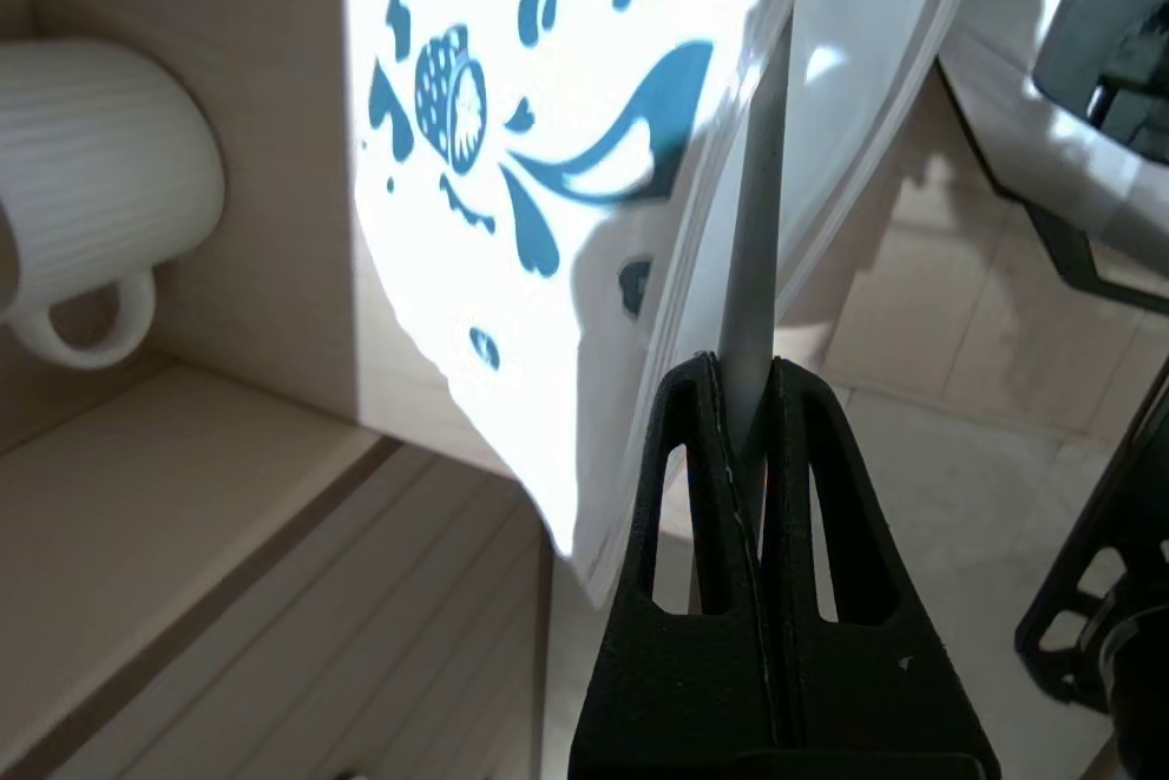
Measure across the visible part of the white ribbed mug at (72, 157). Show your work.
Physical size ≈ 12.7 cm
Endpoints: (72, 39), (72, 367)
Size in the image = 367 - 39 = 328 px
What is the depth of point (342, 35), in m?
0.285
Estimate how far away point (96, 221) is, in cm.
27.8
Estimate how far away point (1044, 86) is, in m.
0.657
